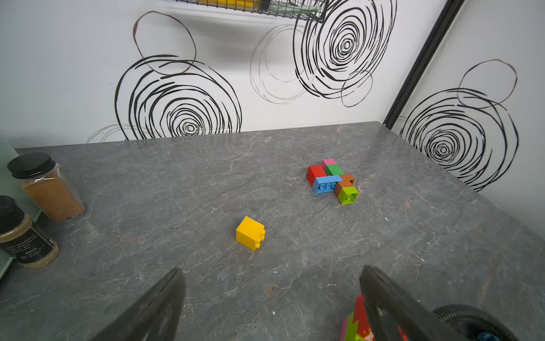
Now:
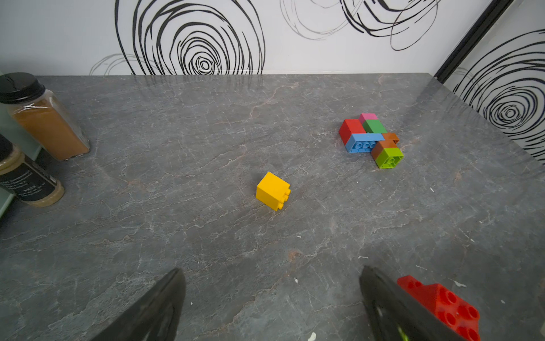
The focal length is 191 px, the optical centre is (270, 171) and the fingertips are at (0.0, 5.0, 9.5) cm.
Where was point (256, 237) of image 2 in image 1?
[237, 277]
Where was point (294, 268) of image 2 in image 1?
[272, 301]
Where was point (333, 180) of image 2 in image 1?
[303, 218]
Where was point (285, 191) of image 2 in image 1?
[260, 231]
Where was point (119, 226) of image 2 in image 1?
[111, 279]
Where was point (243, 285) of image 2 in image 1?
[226, 323]
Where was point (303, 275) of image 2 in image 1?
[279, 307]
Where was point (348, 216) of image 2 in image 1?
[317, 249]
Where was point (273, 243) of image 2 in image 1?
[252, 280]
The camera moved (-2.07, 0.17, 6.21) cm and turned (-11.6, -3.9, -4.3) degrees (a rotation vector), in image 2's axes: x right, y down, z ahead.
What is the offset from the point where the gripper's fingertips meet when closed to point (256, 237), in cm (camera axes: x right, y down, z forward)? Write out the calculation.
Same point in image 1: (237, 277)
Lens distortion: small
Corrected for the turn = (237, 277) rotated by (11.6, 3.9, 4.3) degrees = (247, 228)
Disparity in x = 247 - 256 = -9 px, too small to triangulate
Estimated depth ≈ 26.4 cm
Right of the camera ≈ -2.0 cm
Down from the camera ≈ 8.6 cm
Offset = (right, down, depth) - fingertips = (-2.0, 8.6, 26.4) - (0.0, 5.0, 9.5) = (-2.0, 3.6, 16.9) cm
Between the fingers? no
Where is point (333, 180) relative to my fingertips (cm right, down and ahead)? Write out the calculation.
Same point in image 1: (303, 218)
Lens distortion: small
Corrected for the turn = (303, 218) rotated by (11.6, 3.9, 4.3) degrees = (313, 182)
Disparity in x = 313 - 333 = -20 px
Pixels from centre = 313 - 270 = 43 px
Depth = (focal length × move right - pixels from centre × move ahead) / disparity = (191 × (-2.07) - 43 × 6.21) / (-20) = (-395.37 - 267.03) / (-20) = -662.4 / (-20) = 33.1 cm
Right of the camera = (x - centre x) × depth / focal length = (333 - 270) × 33.1 / 191 = 10.9 cm
Down from the camera = (y - centre y) × depth / focal length = (180 - 171) × 33.1 / 191 = 1.6 cm
Offset = (right, down, depth) - fingertips = (10.9, 1.6, 33.1) - (0.0, 5.0, 9.5) = (10.9, -3.4, 23.6) cm
Between the fingers? no
